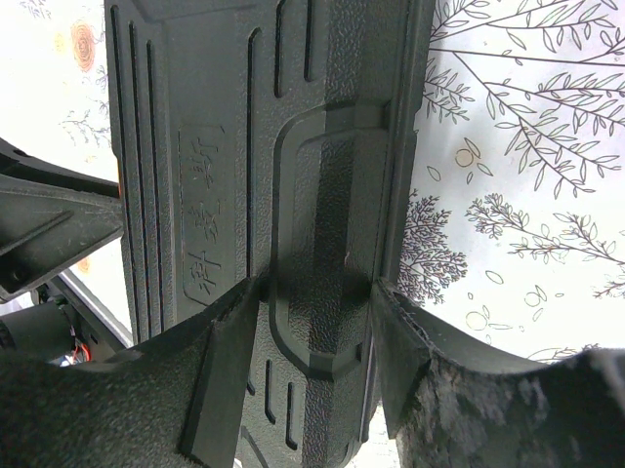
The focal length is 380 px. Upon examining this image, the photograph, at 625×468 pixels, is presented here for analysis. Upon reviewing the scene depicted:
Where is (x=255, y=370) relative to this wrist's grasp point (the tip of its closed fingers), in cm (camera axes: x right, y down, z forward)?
(-2.4, 3.6, 0.9)

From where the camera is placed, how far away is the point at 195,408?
0.072m

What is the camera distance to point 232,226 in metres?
0.150

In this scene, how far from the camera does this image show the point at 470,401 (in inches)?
2.07

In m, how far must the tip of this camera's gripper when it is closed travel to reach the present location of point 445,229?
0.066

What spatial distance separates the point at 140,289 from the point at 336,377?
12.0 centimetres

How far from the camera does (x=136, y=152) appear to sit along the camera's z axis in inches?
6.98

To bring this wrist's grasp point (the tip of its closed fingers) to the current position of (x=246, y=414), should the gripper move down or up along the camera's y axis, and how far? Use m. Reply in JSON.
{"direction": "down", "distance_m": 0.060}

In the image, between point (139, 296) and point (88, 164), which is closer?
point (139, 296)

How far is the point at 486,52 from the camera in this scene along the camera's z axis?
0.145 metres

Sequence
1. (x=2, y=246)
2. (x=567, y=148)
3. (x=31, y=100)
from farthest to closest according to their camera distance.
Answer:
(x=31, y=100) > (x=2, y=246) > (x=567, y=148)

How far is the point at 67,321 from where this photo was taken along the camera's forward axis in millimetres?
404

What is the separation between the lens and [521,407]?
46 millimetres

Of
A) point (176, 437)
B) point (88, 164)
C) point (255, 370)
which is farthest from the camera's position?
point (88, 164)

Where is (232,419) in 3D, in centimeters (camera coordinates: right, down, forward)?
(-2.2, 4.9, 10.2)

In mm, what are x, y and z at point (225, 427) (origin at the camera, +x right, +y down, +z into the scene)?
(-22, 47, 93)

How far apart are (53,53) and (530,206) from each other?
0.404m

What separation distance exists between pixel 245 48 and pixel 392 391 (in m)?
0.116

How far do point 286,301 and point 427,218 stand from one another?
77 millimetres

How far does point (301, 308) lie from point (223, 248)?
1.77 inches

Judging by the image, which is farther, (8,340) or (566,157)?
(8,340)

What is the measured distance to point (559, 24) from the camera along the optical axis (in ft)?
0.431

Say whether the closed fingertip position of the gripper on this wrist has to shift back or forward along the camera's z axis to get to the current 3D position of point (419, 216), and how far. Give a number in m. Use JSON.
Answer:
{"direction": "forward", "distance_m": 0.026}

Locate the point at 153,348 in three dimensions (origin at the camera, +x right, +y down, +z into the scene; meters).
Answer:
(-0.034, 0.023, 0.079)

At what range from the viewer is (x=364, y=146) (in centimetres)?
11.8

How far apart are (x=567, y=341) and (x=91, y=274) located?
0.406m

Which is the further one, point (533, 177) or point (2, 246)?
point (2, 246)
